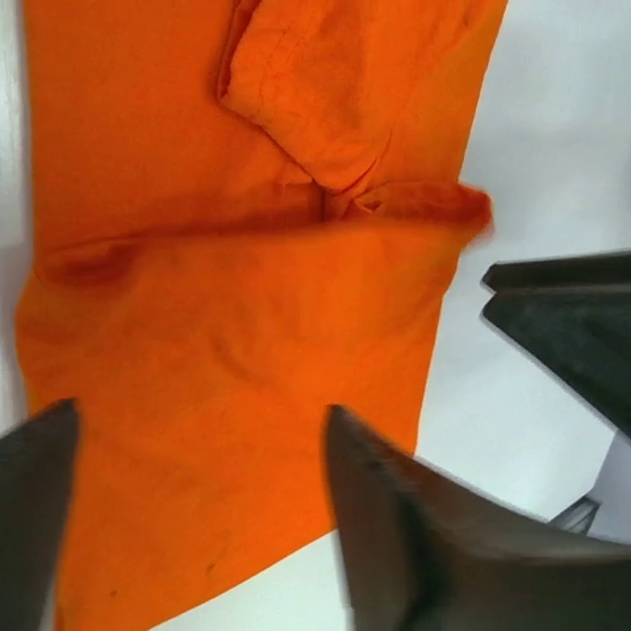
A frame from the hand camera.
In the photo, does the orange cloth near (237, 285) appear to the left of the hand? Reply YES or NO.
NO
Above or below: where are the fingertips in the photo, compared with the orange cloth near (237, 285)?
below
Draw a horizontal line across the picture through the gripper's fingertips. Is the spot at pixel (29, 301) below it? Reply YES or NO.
NO
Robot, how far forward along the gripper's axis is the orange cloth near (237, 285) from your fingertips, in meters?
0.078 m
